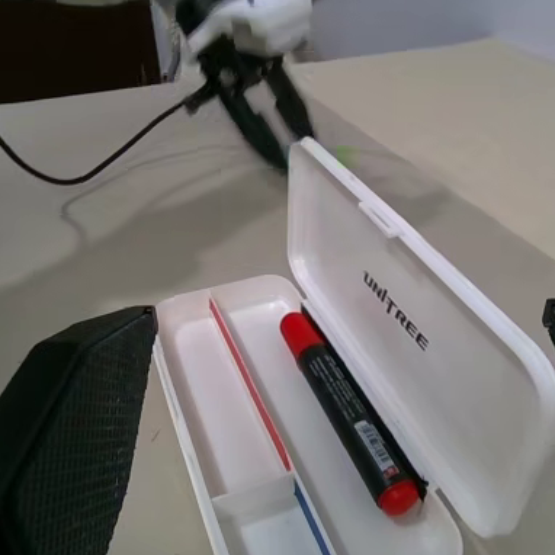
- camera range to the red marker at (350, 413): 0.25 m.
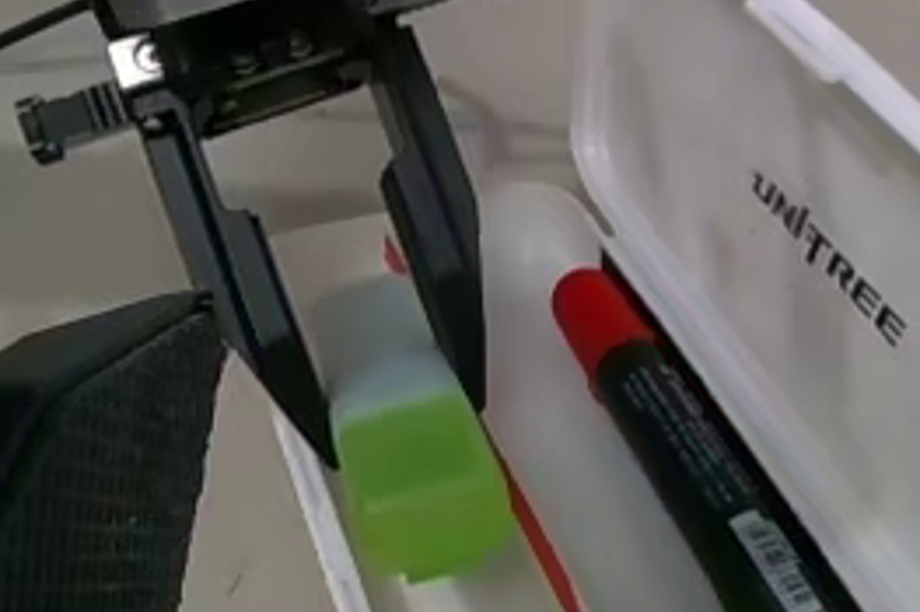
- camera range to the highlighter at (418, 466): 0.26 m.
